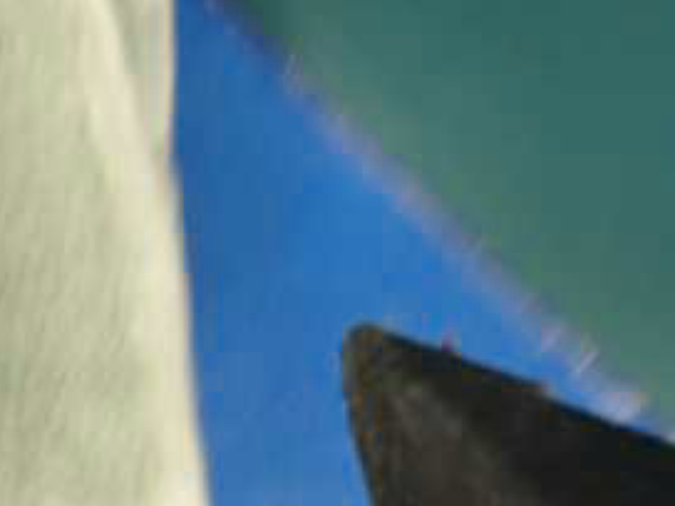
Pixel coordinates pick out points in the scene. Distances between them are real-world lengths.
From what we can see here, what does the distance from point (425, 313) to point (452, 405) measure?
0.491ft

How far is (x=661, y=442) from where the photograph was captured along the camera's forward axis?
0.114 m

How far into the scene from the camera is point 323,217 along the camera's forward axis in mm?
268

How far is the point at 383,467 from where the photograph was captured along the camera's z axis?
0.458 ft

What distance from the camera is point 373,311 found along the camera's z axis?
271 millimetres

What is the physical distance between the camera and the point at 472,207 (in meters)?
0.272

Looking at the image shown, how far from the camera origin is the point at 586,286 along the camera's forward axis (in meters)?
0.274

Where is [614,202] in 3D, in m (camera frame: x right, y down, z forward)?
(0.046, -0.008, 0.274)

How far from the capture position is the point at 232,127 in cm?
26.5

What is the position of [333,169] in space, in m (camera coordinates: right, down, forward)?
(-0.001, -0.014, 0.268)

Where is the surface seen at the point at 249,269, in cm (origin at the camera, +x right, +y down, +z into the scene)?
(-1.4, 0.3, 26.5)

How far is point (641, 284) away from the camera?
275 mm

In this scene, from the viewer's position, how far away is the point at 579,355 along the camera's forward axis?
0.273 m
